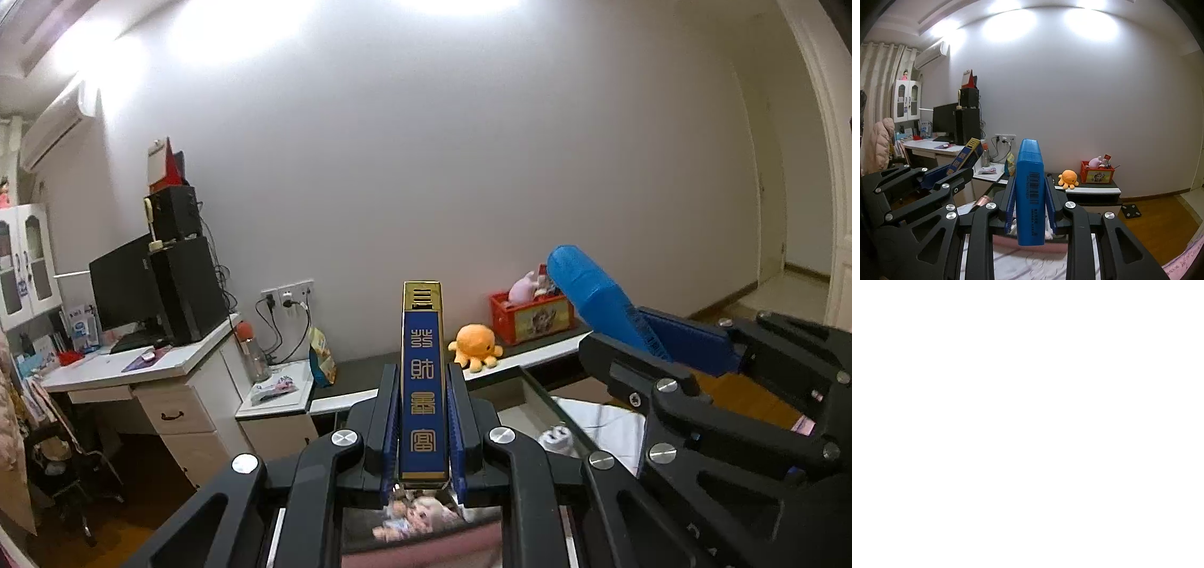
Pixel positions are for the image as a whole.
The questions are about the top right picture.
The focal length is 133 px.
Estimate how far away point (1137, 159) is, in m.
1.19
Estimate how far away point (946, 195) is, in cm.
8.4
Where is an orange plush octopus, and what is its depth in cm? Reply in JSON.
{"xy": [1067, 177], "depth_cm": 110.2}
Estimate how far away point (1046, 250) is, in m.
0.25
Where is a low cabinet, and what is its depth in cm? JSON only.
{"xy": [1092, 190], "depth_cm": 102.7}
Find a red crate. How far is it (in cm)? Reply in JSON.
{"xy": [1097, 174], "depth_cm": 111.8}
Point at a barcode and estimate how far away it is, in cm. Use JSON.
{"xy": [1030, 189], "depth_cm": 10.4}
